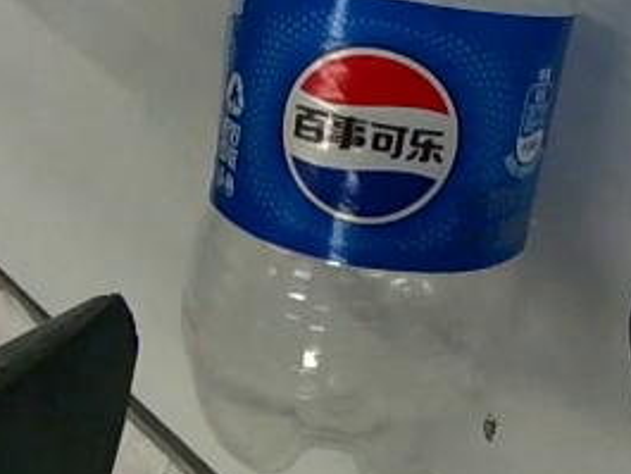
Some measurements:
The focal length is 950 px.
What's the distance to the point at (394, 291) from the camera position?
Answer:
0.146m
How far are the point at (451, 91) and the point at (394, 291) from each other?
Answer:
0.033m
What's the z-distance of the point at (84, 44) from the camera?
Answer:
0.233m
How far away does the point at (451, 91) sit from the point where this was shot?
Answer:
0.133m
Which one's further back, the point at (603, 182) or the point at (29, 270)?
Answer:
the point at (29, 270)
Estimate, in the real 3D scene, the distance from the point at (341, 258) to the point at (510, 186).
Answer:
0.029m
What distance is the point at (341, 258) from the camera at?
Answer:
0.143m
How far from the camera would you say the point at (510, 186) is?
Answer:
0.145m
